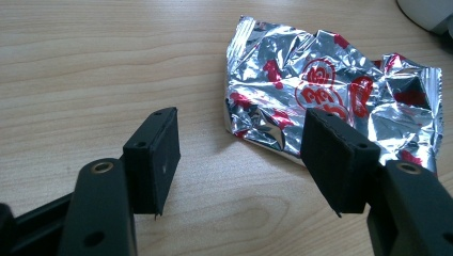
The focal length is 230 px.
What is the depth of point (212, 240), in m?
0.11
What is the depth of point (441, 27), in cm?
27.3
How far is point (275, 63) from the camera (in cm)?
15.6
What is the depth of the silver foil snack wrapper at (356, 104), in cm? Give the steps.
Physical size ≈ 14.7 cm
Edge pixels: (226, 81), (442, 120)
Size in the image = √((442 - 226)² + (120 - 81)²) = 219 px
Depth = focal length · physical size / size in the image = 230 · 14.7 / 219 = 15.4 cm
